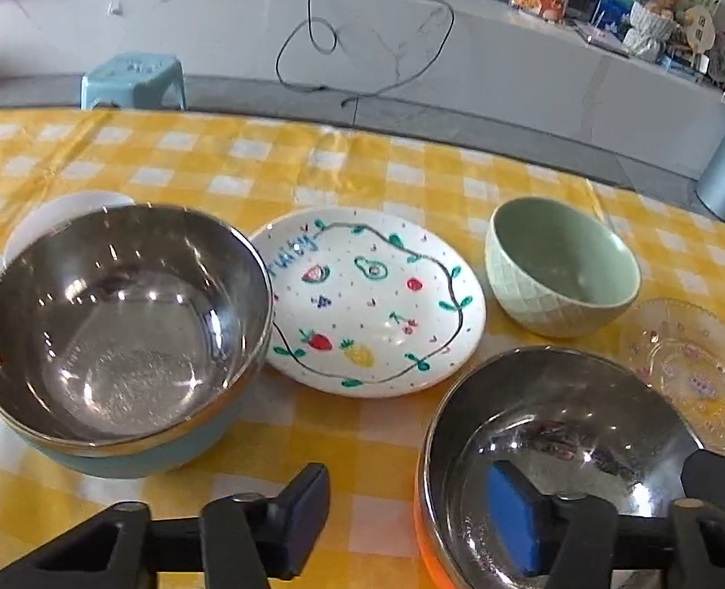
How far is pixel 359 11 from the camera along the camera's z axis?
1.267 m

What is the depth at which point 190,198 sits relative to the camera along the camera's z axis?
0.359m

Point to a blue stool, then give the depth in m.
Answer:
[132,78], 1.048 m

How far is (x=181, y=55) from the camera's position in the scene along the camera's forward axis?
1.345 m

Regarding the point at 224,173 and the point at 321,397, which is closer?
the point at 321,397

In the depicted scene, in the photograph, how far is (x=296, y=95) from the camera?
137.4 centimetres

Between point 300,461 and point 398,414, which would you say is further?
point 398,414

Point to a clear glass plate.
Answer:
(708, 376)

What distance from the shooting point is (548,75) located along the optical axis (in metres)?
1.345

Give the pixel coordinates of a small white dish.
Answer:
[60, 211]

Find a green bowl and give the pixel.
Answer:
(561, 276)

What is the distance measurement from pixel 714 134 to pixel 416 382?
1.660 metres

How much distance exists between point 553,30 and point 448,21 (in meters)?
0.304

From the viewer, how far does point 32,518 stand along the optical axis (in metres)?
0.192

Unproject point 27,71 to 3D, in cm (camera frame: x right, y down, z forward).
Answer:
(-104.7, -71.4, 133.3)

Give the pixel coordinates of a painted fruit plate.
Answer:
(370,312)

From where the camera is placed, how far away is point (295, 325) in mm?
288

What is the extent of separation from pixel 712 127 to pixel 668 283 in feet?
4.613

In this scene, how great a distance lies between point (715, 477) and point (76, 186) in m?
0.416

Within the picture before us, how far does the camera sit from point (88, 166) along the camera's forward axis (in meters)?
0.374

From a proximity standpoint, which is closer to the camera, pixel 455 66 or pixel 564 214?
pixel 564 214

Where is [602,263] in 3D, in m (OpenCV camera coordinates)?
(0.153, -0.023, 0.321)
